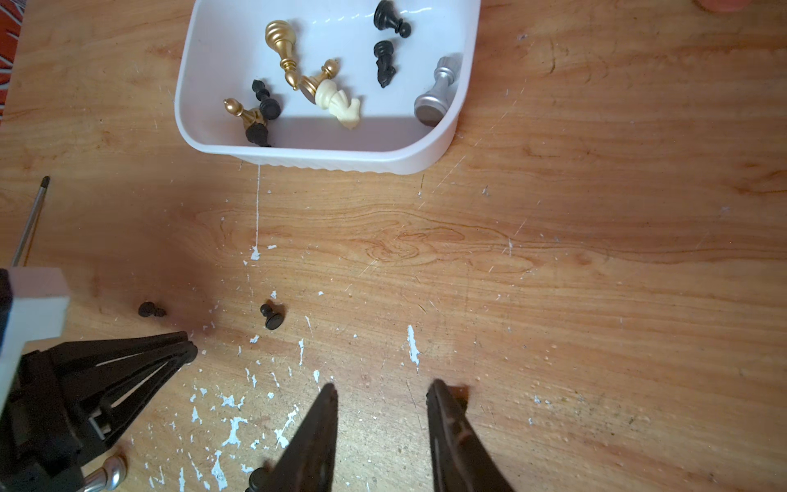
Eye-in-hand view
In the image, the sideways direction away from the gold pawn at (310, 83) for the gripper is right.
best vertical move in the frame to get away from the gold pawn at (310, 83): down
